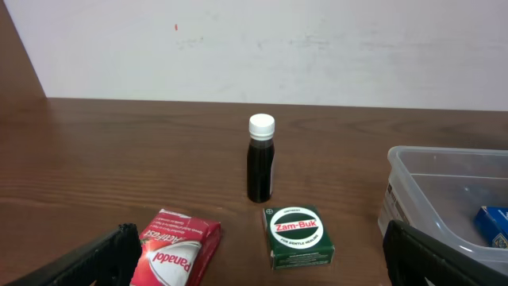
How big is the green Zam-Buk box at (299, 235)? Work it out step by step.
Real size ≈ 6.2 cm
Edges: (268, 239), (326, 233)
Size in pixels = sqrt((326 - 268)^2 + (239 - 233)^2) = 58 px
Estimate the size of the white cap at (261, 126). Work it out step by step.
Real size ≈ 3.1 cm
Edges: (261, 114), (261, 140)
Size in pixels = 140 - 114 = 26 px
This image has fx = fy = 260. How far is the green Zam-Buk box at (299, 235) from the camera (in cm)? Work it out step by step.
Depth = focal length * real size / size in pixels = 260 * 6.2 / 58 = 27.8 cm
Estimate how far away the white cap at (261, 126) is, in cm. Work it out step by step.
Depth = focal length * real size / size in pixels = 260 * 3.1 / 26 = 31.0 cm
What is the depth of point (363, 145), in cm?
46.6
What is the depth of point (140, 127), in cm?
51.9
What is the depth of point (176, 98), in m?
0.63
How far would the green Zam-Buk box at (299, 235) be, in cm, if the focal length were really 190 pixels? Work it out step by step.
Depth = focal length * real size / size in pixels = 190 * 6.2 / 58 = 20.3 cm
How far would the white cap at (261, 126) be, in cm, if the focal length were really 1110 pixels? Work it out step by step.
Depth = focal length * real size / size in pixels = 1110 * 3.1 / 26 = 132.3 cm
